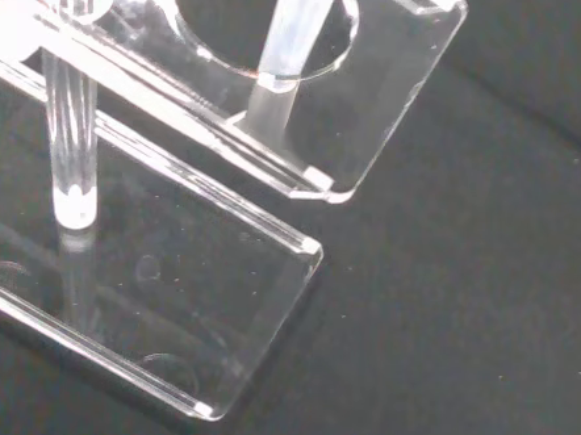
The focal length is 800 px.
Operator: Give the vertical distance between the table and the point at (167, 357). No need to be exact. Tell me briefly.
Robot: Its height is 0 inches.
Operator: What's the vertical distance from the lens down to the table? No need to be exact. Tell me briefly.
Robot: It's 13 inches up.
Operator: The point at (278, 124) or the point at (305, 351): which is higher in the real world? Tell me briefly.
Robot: The point at (278, 124) is higher.
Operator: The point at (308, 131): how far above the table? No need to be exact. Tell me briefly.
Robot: It's 7 inches up.
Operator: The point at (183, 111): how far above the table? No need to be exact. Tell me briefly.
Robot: Its height is 7 inches.
